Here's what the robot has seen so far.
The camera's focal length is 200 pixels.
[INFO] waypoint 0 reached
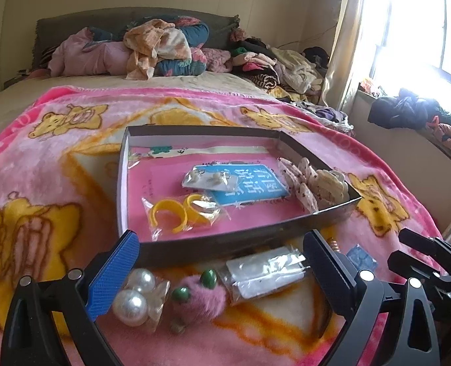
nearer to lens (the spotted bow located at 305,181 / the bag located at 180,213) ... bag
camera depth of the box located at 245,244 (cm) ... 17.7
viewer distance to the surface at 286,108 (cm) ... 72.3
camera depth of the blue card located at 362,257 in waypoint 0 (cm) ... 18.5
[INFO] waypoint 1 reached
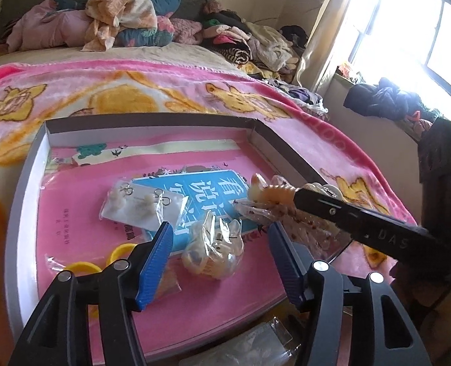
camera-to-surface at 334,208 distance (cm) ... 13.4
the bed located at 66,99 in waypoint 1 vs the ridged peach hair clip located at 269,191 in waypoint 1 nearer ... ridged peach hair clip
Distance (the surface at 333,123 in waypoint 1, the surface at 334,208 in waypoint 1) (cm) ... 174.5
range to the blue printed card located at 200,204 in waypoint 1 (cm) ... 18.6
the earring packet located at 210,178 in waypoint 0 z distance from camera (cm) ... 25.0
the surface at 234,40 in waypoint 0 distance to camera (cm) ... 163.5
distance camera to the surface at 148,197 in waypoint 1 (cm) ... 15.3
